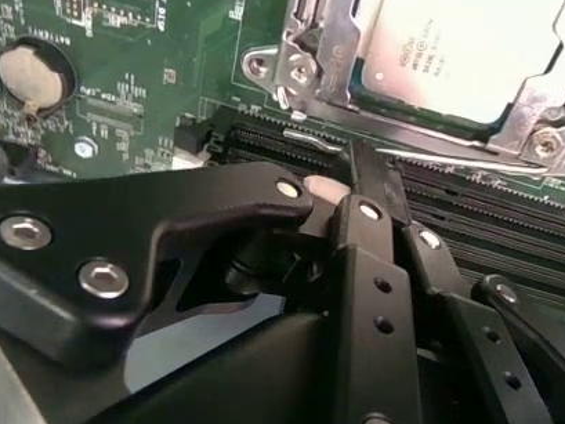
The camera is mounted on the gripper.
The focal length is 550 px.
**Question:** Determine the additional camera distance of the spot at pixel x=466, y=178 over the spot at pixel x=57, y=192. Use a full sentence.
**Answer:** From the camera, the spot at pixel x=466, y=178 is more distant than the spot at pixel x=57, y=192 by 8.1 cm.

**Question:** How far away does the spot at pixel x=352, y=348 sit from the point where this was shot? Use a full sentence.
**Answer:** The depth of the spot at pixel x=352, y=348 is 7.4 cm.

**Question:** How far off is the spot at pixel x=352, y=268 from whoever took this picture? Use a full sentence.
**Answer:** The range from the camera to the spot at pixel x=352, y=268 is 9.2 cm.

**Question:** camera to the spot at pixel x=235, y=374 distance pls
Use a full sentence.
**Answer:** In camera coordinates, the spot at pixel x=235, y=374 has a depth of 7.2 cm.

